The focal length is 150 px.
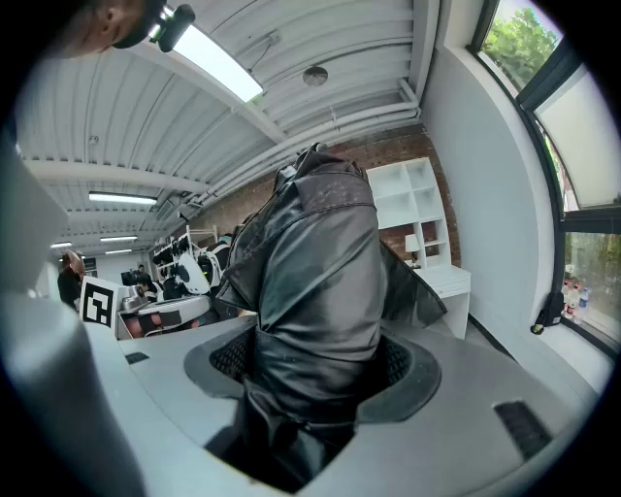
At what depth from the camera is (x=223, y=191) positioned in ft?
7.566

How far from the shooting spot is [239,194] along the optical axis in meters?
2.476

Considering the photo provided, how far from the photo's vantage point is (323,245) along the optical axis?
80mm

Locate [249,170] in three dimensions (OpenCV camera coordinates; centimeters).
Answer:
(-91.4, -111.6, 199.1)

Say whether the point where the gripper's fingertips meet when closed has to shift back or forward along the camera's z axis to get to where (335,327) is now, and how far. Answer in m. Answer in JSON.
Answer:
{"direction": "back", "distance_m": 0.038}

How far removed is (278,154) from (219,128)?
2.801ft

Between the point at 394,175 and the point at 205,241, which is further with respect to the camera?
the point at 205,241

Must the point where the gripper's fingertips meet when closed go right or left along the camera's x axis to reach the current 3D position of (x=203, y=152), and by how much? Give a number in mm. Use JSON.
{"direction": "left", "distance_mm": 1583}

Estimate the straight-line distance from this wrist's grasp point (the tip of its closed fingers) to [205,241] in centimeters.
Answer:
361.4

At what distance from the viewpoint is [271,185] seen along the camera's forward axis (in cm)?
221.1

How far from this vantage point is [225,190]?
7.509 feet

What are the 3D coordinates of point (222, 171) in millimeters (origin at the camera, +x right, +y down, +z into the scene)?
(-1621, -1347, 2316)

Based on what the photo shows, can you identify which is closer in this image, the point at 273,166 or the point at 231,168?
the point at 273,166

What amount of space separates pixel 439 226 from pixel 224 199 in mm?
3473

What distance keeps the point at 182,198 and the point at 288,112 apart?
2.774 m

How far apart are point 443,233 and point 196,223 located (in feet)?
15.207

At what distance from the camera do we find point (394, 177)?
59.60 inches

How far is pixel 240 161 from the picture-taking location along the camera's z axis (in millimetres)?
2195

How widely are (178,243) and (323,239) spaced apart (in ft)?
10.631

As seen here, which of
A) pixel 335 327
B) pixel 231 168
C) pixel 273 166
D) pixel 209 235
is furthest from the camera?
pixel 209 235

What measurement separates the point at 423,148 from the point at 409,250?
52.80 inches

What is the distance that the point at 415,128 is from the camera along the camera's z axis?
137.3 cm

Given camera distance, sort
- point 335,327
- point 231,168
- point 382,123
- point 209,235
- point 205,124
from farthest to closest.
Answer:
1. point 209,235
2. point 231,168
3. point 382,123
4. point 205,124
5. point 335,327

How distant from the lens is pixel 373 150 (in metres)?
1.624

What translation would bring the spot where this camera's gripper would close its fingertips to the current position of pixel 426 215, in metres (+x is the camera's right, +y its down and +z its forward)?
(1.298, -0.367, 1.263)

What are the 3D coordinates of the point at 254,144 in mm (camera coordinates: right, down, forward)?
(-838, -1506, 1882)

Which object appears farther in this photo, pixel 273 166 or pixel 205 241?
pixel 205 241
